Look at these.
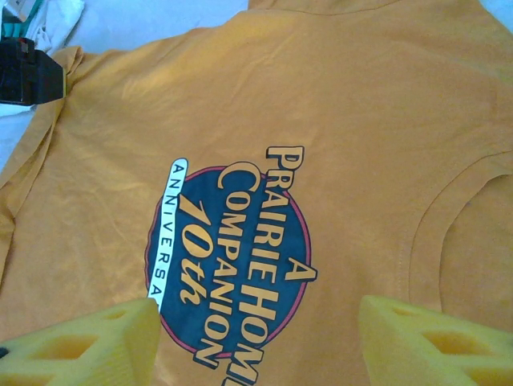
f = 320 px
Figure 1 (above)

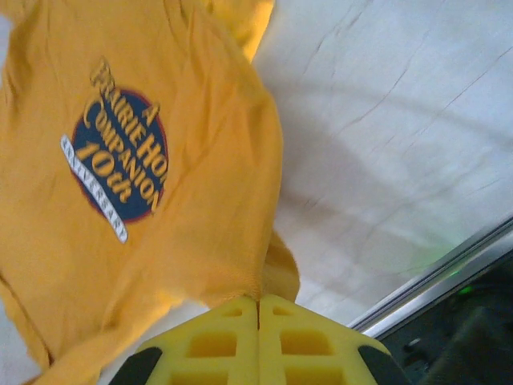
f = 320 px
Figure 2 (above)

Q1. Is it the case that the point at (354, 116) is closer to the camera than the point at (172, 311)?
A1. yes

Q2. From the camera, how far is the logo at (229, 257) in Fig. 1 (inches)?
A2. It's 10.4 inches away.

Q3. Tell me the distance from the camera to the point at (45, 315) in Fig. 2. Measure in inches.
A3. The camera is 18.8 inches from the point at (45, 315) in Fig. 2.

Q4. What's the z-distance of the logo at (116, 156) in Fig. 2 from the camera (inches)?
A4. It's roughly 14.5 inches from the lens.

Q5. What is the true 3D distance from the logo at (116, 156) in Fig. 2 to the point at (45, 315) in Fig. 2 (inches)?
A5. Roughly 11.7 inches in a straight line.

